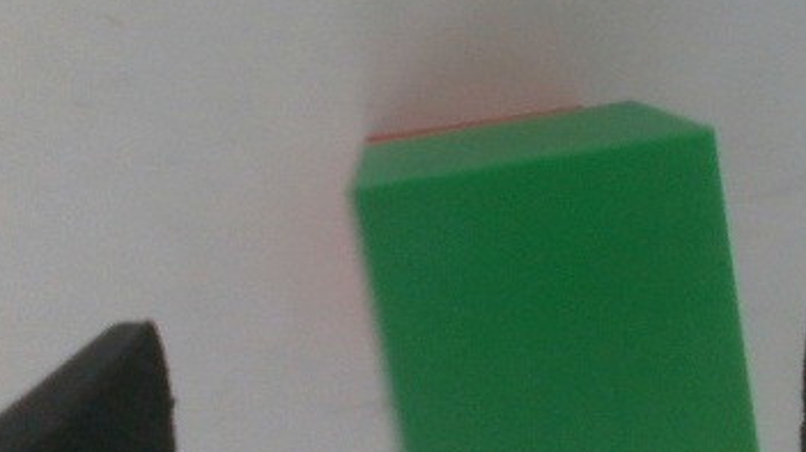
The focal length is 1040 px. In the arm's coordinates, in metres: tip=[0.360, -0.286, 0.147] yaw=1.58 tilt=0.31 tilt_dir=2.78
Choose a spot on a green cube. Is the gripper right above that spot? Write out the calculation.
Green cube: at (543, 219)
Going straight down, the gripper lands at: (487, 373)
Offset right in the image ≈ 0.007 m
Offset up in the image ≈ 0.019 m
Image right, in the arm's axes = (cos(yaw), sin(yaw)) = (cos(1.58), sin(1.58)) = (-0.009, 1.000)
Image up, in the arm's axes = (-sin(yaw), cos(yaw)) = (-1.000, -0.009)
Move = offset right * image right + offset up * image up = 0.007 * (-0.009, 1.000) + 0.019 * (-1.000, -0.009) = (-0.019, 0.007) m
Goal = tip + move = (0.360, -0.286) + (-0.019, 0.007) = (0.341, -0.279) m
Distance to move = sqrt((-0.019)^2 + 0.007^2) = 0.02025 m
Lined up (within 0.02 m)? 0.02025 >= 0.02, so no
